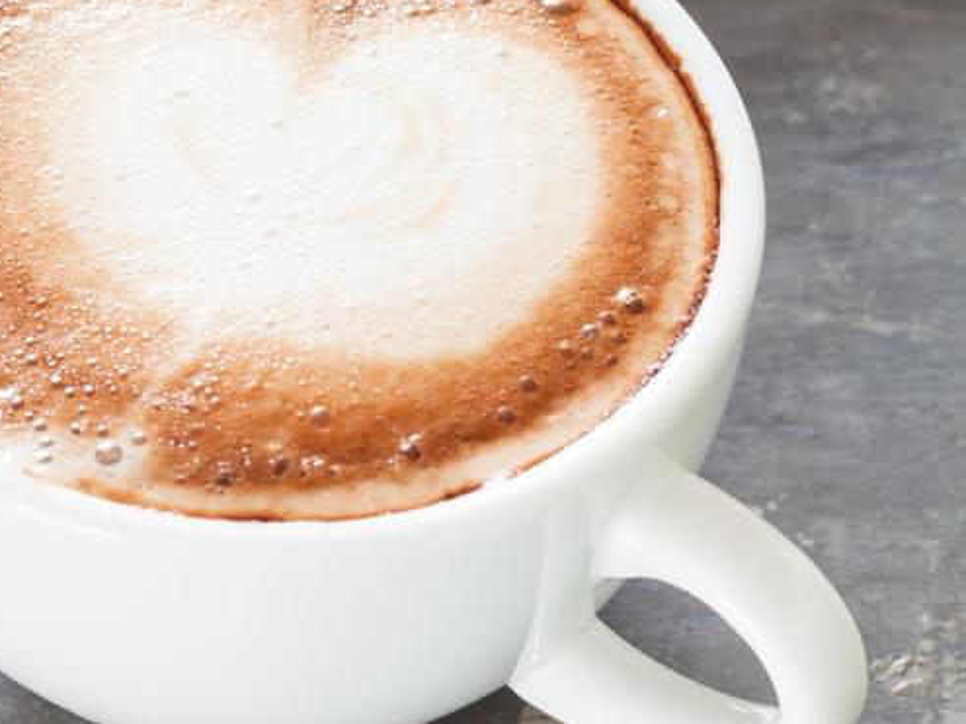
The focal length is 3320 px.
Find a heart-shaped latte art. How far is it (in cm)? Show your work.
Position in the image: (313, 160)
Edges: (26, 108), (594, 207)
Size in pixels = √((594 - 26)² + (207 - 108)²) = 577 px
True size ≈ 6.2 cm
Distance from the camera = focal length · true size / size in pixels = 3320 · 6.2 / 577 = 35.7 cm
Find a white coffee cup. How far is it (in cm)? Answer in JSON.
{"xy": [338, 578], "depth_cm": 31.5}
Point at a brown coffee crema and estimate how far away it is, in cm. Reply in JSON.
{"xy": [262, 196], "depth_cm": 35.0}
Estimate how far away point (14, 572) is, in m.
0.324
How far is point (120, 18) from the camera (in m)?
0.372
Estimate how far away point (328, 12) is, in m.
0.375
